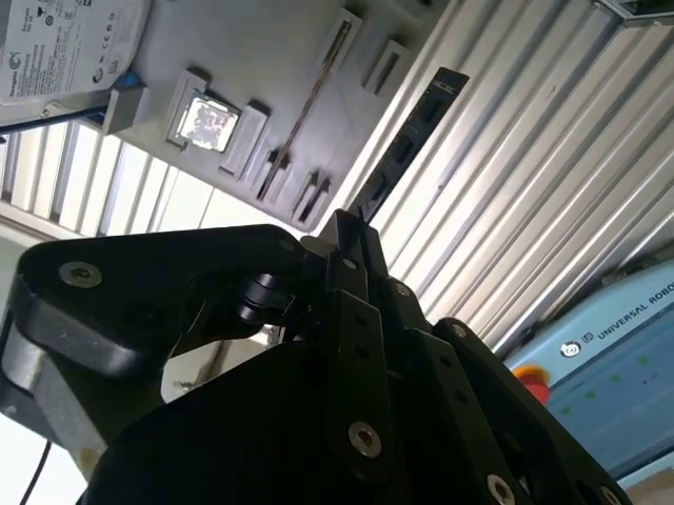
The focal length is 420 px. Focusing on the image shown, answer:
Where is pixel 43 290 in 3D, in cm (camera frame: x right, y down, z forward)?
(-4.6, 0.6, 6.5)

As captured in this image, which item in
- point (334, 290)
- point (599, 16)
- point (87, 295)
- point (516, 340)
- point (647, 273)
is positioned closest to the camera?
point (87, 295)

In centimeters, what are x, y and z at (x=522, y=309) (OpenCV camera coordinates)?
(17.2, 5.4, 38.3)

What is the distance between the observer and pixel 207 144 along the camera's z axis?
30.5 cm

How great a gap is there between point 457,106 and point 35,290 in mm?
297

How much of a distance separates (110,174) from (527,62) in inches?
12.93

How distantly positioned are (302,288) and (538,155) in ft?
0.909

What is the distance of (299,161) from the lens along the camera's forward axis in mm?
317

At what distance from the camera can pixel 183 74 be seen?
0.282 meters

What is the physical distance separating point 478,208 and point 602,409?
0.242 m

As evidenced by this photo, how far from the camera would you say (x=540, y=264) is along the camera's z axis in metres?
0.361

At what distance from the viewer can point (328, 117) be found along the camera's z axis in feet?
0.990

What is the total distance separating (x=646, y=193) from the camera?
329mm

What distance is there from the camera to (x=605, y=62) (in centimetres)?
28.7

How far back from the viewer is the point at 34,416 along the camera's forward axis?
75mm

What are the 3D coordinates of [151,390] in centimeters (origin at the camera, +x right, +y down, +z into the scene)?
(-3.1, 2.3, 6.9)

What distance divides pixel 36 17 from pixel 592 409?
20.01 inches

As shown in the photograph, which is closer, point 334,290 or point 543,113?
point 334,290

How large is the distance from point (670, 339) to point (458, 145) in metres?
0.253

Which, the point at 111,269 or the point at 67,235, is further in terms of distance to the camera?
the point at 67,235

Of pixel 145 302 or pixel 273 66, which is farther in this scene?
pixel 273 66

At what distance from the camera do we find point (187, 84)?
28.7 cm

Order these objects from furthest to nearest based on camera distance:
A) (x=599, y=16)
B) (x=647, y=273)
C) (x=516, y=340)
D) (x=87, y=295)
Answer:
(x=516, y=340), (x=647, y=273), (x=599, y=16), (x=87, y=295)
